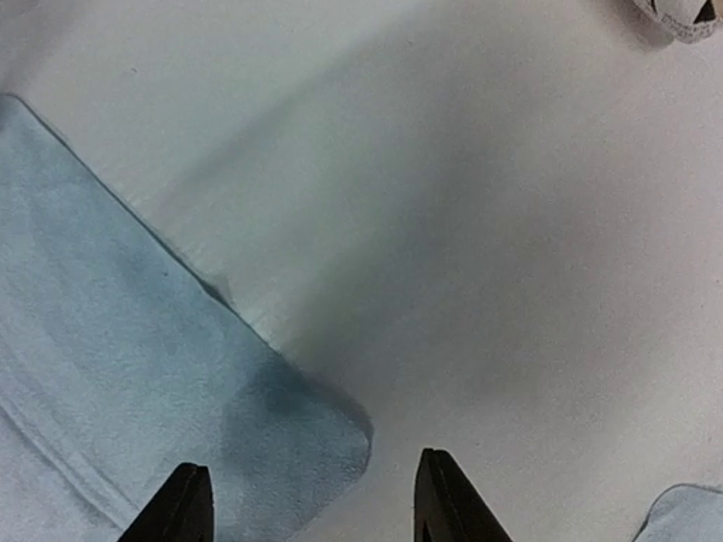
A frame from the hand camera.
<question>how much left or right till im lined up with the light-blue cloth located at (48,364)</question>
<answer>6.5 centimetres left</answer>
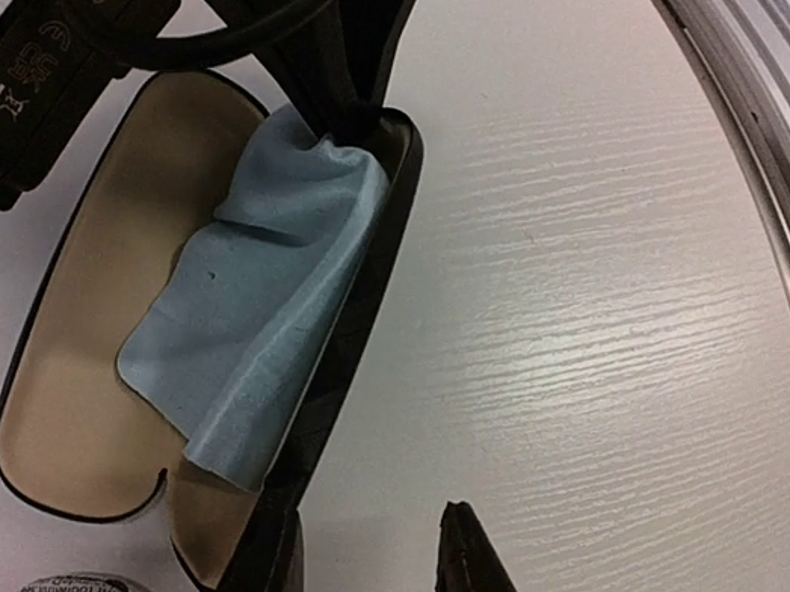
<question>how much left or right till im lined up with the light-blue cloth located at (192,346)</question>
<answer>5.3 centimetres left</answer>
